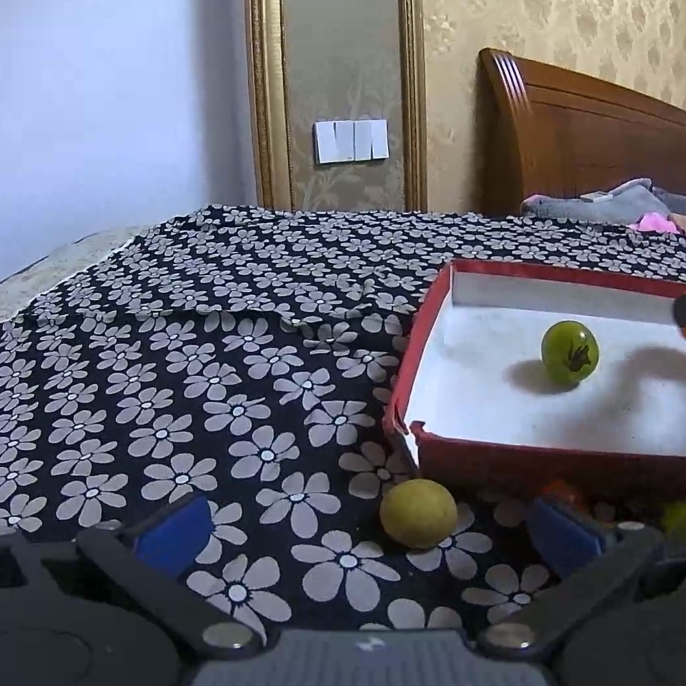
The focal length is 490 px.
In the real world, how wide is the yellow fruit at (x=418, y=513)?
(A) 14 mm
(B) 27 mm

(B)

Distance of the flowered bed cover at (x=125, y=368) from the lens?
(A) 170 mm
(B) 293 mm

(B)

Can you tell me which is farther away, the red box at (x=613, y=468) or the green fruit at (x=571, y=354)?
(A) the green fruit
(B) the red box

(A)

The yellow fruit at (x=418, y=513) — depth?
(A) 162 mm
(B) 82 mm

(A)

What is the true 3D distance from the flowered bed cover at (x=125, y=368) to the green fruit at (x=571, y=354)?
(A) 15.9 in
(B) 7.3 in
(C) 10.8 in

(C)

